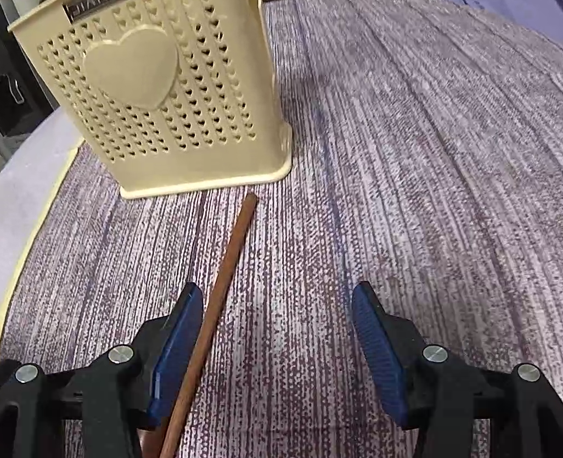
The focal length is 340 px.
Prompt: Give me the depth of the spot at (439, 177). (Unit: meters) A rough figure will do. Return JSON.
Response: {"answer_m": 0.19}

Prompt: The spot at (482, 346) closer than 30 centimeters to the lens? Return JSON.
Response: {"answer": true}

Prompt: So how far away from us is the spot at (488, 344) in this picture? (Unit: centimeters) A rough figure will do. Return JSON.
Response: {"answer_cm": 13}

